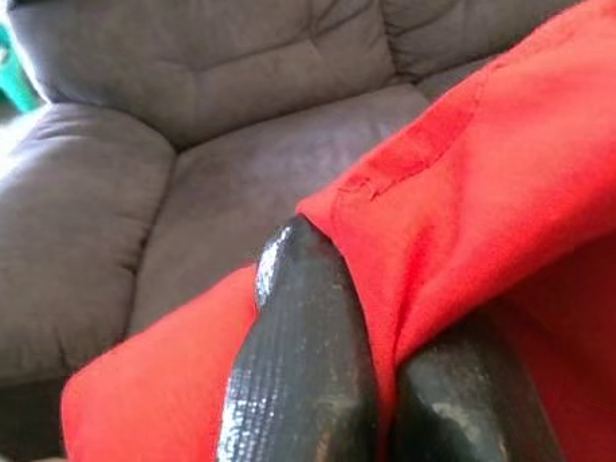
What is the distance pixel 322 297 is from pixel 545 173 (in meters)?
0.03

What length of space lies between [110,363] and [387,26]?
0.94 meters

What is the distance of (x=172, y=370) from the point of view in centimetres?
9.4

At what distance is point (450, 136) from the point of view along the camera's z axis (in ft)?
0.26

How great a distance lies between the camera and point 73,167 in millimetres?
819

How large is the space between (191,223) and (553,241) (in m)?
0.76

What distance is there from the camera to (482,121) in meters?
0.08

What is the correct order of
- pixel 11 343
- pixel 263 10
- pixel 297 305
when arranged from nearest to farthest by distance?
pixel 297 305, pixel 11 343, pixel 263 10

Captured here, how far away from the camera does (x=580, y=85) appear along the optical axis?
69 mm

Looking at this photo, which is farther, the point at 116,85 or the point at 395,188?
the point at 116,85

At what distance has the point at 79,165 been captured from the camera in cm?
82.2

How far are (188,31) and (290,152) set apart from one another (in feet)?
0.98

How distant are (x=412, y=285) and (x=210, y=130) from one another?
0.96 m

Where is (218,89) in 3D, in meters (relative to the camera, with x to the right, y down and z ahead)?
(-0.160, -0.252, 0.947)

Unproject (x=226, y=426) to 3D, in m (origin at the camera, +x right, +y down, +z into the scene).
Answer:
(-0.008, 0.020, 0.056)

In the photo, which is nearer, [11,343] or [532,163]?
[532,163]

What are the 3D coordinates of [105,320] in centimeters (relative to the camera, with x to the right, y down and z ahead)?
(-23.3, 10.1, 63.1)

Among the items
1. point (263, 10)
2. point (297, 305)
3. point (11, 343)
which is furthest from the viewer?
point (263, 10)

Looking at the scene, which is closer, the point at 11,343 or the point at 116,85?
the point at 11,343

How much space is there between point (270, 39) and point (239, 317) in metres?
0.90

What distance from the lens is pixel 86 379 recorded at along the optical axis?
0.353 feet

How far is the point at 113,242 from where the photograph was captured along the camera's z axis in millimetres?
725

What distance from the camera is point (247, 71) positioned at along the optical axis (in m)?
0.94
